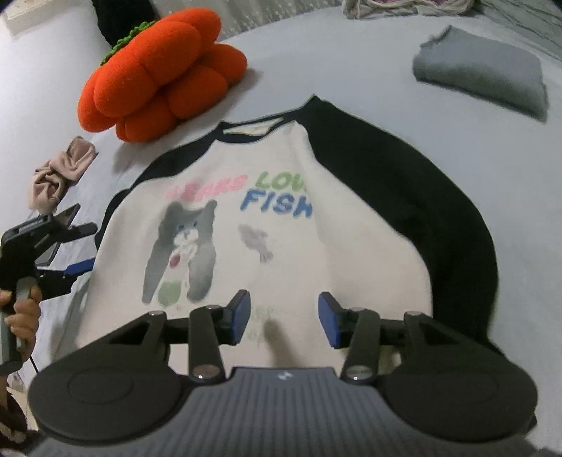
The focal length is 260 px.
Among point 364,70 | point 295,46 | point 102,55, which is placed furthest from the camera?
point 102,55

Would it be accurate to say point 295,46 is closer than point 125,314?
No

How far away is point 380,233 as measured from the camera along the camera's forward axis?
0.519 ft

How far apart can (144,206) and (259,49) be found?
2.104ft

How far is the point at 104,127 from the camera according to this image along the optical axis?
409 mm

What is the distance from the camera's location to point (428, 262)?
13.1 cm

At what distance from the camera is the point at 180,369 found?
0.15m

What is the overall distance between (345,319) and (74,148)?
0.93m

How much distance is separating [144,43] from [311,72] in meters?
0.29

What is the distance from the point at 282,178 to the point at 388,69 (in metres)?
0.27

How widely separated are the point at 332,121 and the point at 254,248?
160 mm

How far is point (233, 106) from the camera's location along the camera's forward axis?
41.0 cm

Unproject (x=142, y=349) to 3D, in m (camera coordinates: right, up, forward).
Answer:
(-0.040, -0.033, 0.062)

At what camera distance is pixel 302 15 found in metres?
0.94

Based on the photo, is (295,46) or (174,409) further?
(295,46)

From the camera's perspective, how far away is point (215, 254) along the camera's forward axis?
0.22 m

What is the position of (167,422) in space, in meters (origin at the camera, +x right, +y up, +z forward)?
(-0.023, -0.038, 0.039)

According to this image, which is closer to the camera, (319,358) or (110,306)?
(319,358)

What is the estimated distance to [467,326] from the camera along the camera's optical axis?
4.12 inches

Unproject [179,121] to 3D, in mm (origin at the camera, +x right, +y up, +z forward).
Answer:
(-209, 226, 464)

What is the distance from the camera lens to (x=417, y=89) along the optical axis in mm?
268

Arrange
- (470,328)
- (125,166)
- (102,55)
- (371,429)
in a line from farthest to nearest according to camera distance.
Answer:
(102,55) → (125,166) → (470,328) → (371,429)

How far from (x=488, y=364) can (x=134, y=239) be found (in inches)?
13.14
